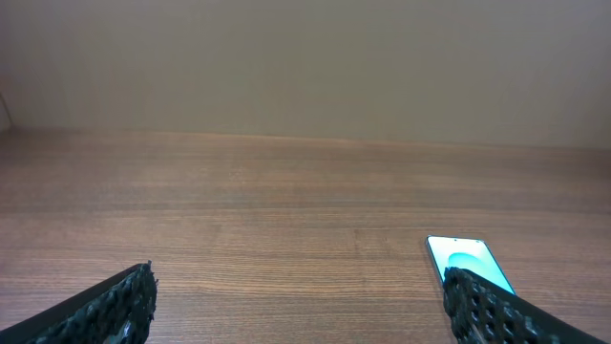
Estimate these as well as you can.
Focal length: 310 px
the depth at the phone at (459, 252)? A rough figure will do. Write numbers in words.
Thirty-five centimetres
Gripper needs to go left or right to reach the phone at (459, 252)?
Right
